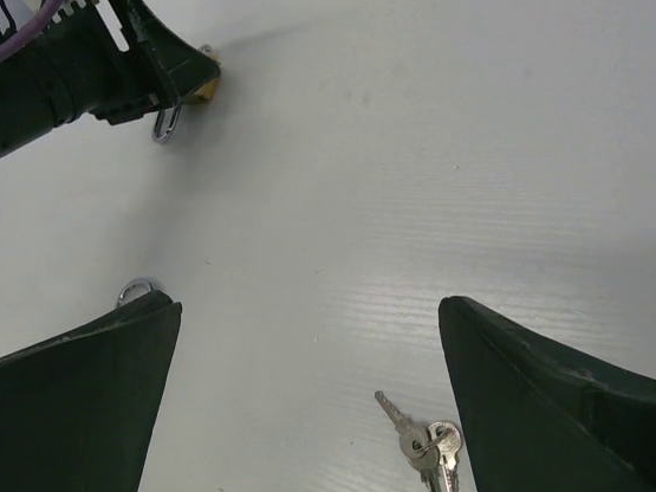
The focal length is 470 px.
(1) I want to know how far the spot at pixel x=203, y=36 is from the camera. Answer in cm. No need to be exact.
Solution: 47 cm
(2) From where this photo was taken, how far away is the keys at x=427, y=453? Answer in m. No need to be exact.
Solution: 0.25 m
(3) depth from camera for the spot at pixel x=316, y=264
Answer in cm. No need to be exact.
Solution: 33 cm
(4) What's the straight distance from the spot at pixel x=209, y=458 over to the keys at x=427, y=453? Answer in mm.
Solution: 161 mm
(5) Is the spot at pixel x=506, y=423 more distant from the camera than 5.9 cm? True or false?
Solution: True
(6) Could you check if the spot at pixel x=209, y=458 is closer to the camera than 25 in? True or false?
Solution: True
